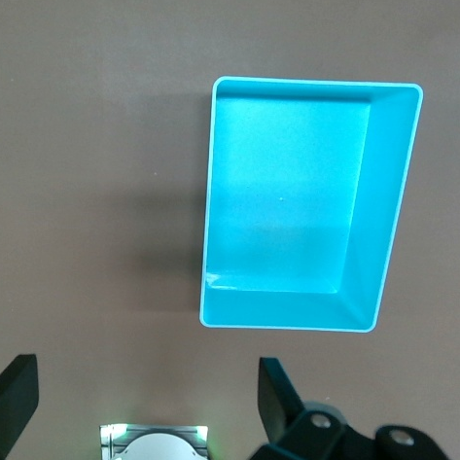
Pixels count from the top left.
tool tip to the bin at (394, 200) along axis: 0.310 metres.
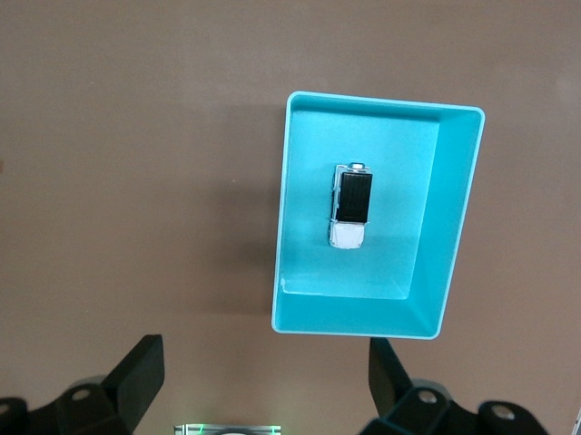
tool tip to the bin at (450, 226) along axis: 0.315 metres.
